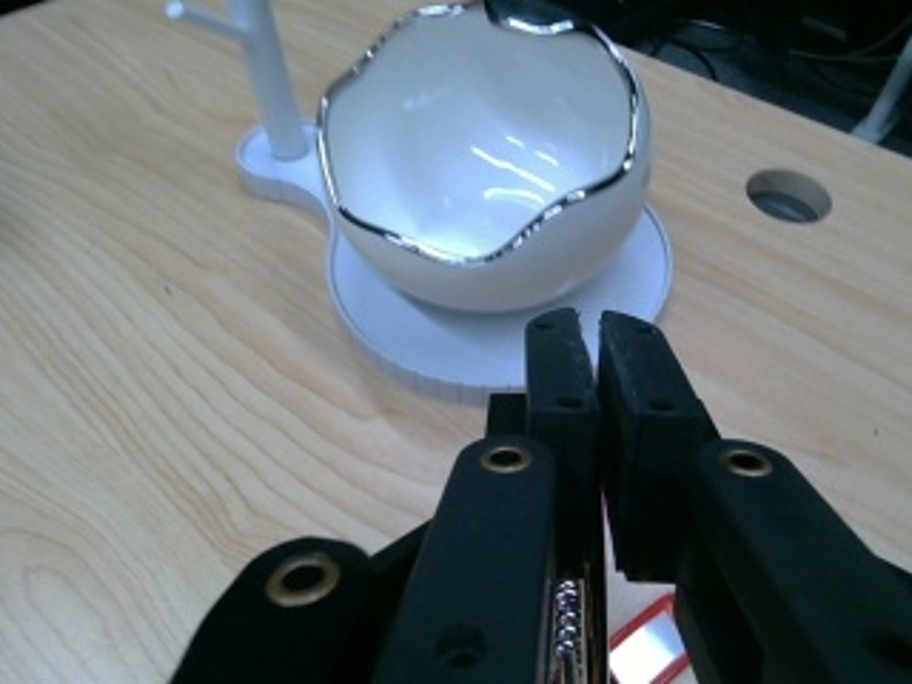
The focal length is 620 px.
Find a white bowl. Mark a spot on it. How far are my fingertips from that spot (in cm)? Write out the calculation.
Where the fingertips would meet: at (586, 377), depth ≈ 11.2 cm
White bowl: at (485, 155), depth ≈ 30.3 cm
Ahead = object depth - fingertip depth = 30.3 - 11.2 = 19.1 cm
Right of the fingertips ≈ -3.4 cm
Down from the fingertips ≈ -9.8 cm
Total distance = √(ahead² + right² + down²) = √(19.1² + (-3.4)² + (-9.8)²) = 21.7 cm
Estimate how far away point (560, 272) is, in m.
0.235
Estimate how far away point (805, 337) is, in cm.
29.6
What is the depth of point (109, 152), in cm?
36.7
